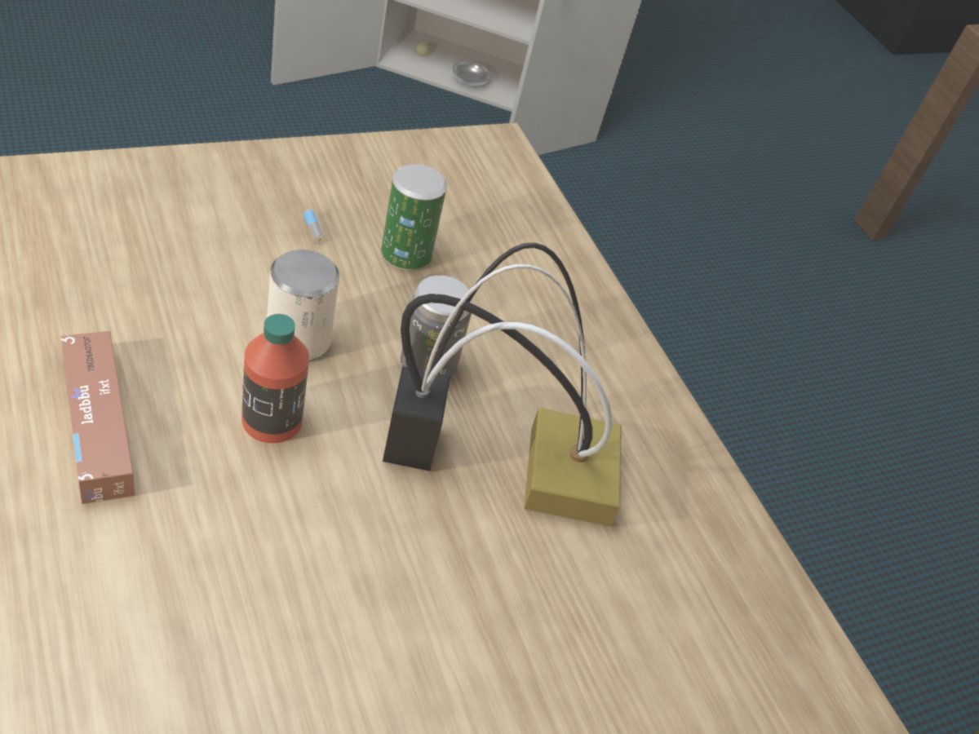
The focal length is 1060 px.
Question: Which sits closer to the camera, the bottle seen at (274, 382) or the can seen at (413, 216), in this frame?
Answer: bottle

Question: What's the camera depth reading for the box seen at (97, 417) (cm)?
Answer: 105

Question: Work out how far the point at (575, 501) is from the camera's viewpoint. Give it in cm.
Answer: 110

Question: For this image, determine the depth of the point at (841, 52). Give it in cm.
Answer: 346

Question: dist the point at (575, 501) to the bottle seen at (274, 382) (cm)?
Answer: 33

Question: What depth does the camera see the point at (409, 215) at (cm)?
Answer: 127

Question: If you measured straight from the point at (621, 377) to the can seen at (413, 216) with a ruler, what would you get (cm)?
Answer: 32

